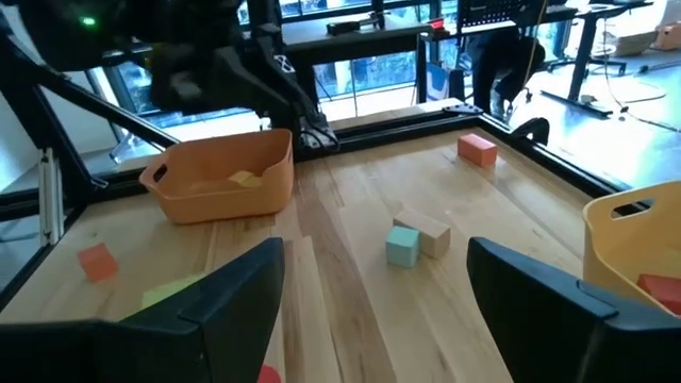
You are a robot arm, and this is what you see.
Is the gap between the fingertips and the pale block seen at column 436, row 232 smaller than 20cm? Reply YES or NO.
NO.
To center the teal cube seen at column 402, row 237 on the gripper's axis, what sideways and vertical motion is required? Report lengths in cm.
4.9 to the right and 12.1 down
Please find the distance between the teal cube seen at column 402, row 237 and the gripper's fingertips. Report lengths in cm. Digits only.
26.9
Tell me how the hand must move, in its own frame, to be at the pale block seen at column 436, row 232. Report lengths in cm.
8.6 to the right, 11.6 down and 23.8 forward
